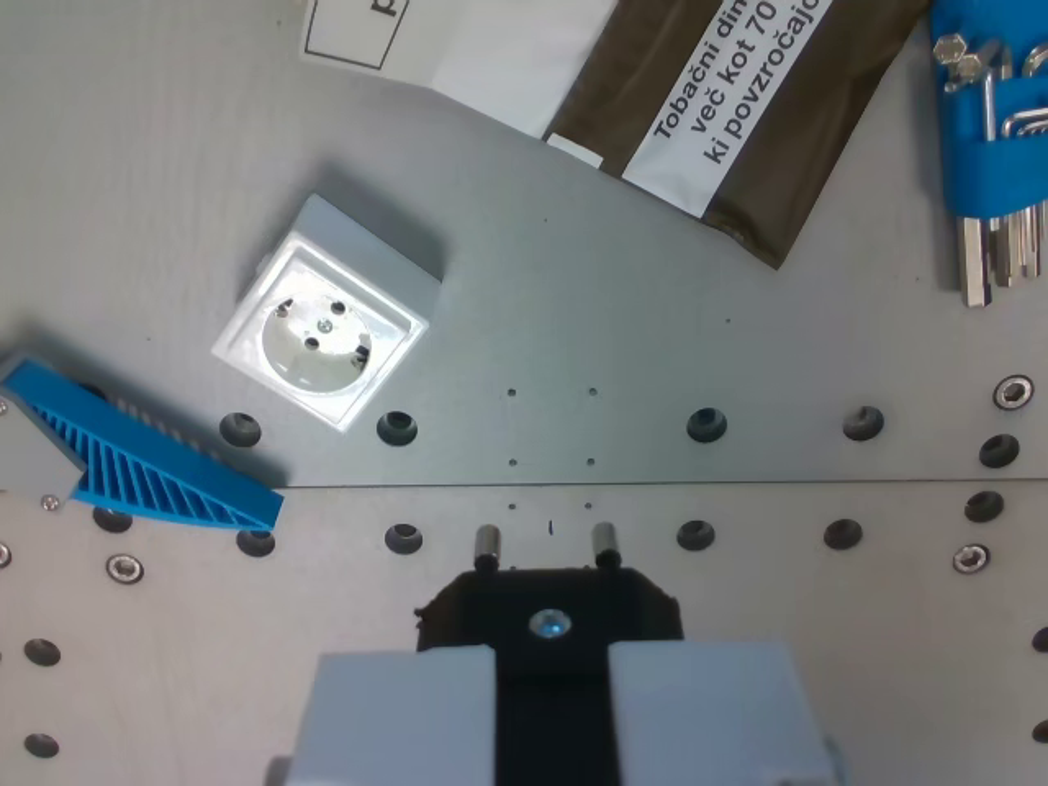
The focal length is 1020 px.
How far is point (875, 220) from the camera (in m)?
0.41
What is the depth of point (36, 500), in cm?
41.3
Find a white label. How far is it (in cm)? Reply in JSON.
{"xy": [731, 85], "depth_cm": 36.8}
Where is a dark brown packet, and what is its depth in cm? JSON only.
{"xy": [768, 123], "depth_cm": 36.7}
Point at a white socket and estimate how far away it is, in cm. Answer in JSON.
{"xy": [328, 334], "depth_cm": 39.1}
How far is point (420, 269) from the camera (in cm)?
41.0
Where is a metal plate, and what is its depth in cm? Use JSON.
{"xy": [655, 328], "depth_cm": 42.6}
